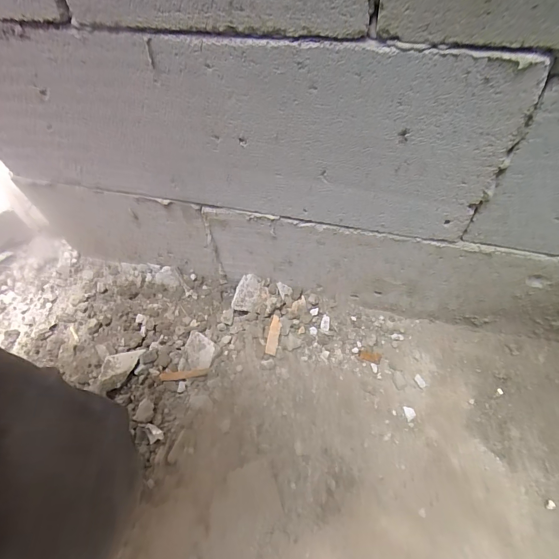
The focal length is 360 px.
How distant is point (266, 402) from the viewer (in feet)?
1.69

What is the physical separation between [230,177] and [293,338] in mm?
265

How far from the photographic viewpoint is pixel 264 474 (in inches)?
16.54

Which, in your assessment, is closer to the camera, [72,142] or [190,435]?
[72,142]

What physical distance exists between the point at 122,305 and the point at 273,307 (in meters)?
0.27

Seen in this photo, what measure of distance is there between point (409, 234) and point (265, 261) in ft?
0.70

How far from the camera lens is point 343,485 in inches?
18.06

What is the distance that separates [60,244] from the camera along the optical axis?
72.7cm

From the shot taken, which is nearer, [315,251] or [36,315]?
[315,251]

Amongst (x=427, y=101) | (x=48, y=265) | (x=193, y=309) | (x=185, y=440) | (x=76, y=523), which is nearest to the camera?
(x=76, y=523)

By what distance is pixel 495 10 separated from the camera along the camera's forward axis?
221mm

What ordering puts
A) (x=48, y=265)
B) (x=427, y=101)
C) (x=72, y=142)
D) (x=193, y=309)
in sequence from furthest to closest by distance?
(x=48, y=265), (x=193, y=309), (x=72, y=142), (x=427, y=101)

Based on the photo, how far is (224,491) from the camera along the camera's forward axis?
434 millimetres

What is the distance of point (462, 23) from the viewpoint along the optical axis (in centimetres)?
23.0

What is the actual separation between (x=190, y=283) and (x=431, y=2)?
508mm

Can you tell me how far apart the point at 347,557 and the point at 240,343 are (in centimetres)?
30.4

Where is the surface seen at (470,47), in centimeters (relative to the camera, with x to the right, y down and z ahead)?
(12.8, -15.6, 23.9)

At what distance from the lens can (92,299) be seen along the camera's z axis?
0.64m

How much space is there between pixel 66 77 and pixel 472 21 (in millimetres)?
345

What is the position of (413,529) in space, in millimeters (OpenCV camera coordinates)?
(164, 307, 432)

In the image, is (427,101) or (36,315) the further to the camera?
(36,315)

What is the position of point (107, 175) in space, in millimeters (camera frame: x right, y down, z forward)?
(-219, -132, 456)

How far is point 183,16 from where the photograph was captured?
0.27 m
